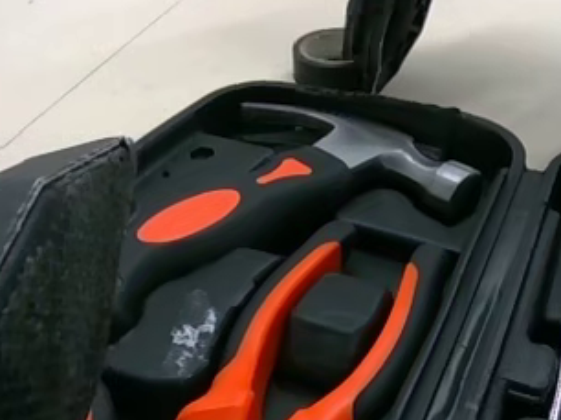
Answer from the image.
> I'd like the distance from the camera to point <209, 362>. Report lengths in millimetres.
approx. 199 millimetres
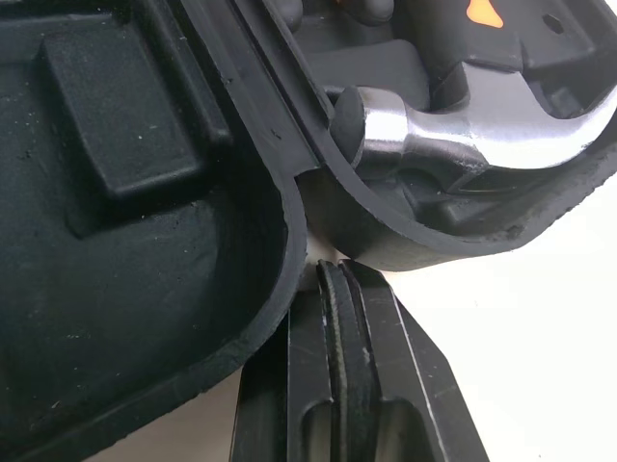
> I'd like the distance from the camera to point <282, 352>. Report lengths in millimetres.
approx. 63 millimetres
